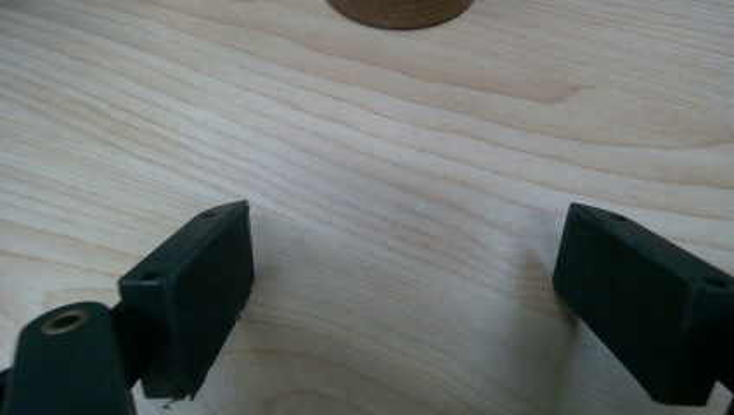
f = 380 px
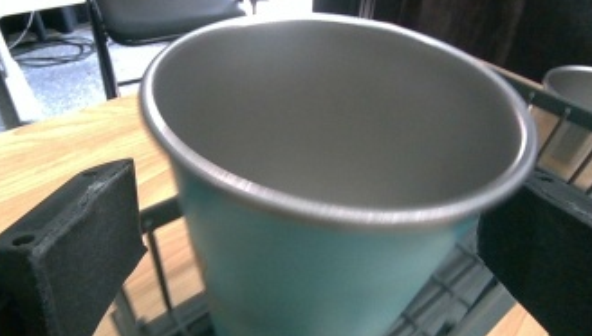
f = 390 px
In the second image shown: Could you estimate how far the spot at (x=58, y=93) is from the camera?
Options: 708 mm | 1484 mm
1484 mm

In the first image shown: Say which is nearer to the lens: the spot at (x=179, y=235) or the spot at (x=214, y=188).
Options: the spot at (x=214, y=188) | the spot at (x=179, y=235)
the spot at (x=179, y=235)

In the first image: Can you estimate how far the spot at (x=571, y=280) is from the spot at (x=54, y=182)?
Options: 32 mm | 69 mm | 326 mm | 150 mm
150 mm

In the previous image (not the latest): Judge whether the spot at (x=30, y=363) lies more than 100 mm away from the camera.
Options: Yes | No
No

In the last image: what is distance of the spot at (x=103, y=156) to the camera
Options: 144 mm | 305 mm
305 mm

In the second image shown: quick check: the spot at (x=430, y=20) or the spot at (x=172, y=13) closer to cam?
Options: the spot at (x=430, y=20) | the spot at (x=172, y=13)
the spot at (x=172, y=13)

